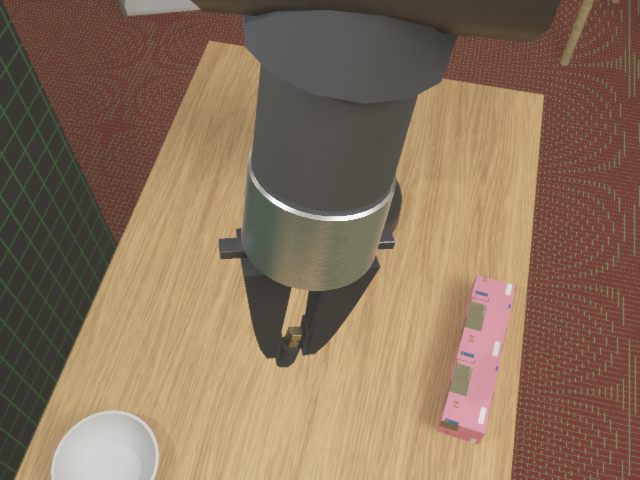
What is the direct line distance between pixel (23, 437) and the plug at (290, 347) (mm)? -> 1235
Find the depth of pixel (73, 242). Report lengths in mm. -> 1517
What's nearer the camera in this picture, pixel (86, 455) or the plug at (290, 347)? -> plug at (290, 347)
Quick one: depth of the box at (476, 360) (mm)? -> 760
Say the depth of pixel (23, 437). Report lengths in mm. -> 1464
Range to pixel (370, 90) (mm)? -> 255
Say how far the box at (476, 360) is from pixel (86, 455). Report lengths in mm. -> 421
